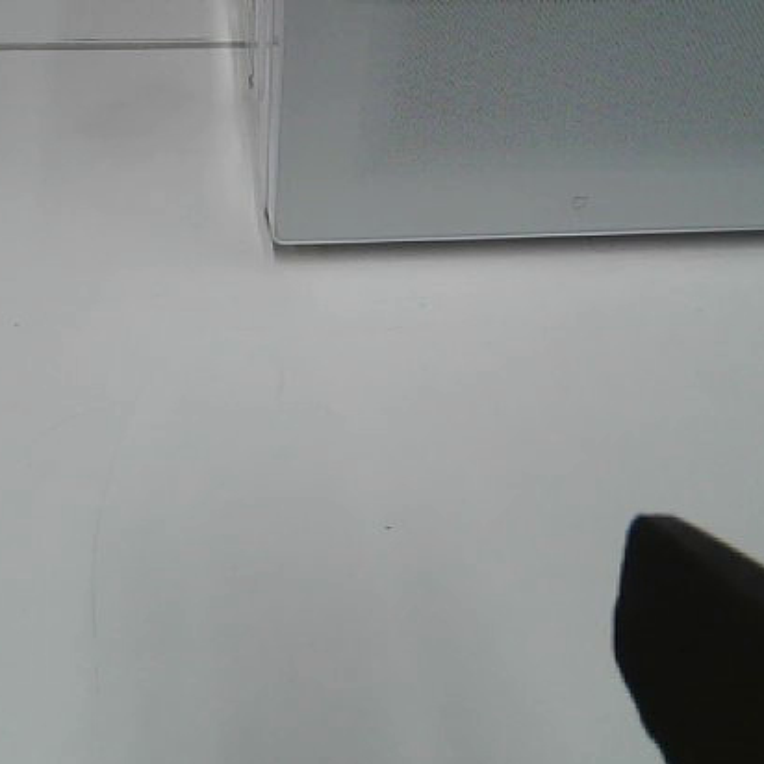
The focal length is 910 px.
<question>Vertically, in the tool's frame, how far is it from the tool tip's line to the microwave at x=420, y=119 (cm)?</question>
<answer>up by 4.1</answer>
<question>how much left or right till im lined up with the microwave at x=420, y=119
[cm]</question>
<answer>right by 8.8</answer>
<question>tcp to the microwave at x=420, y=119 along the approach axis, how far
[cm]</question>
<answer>40.5</answer>
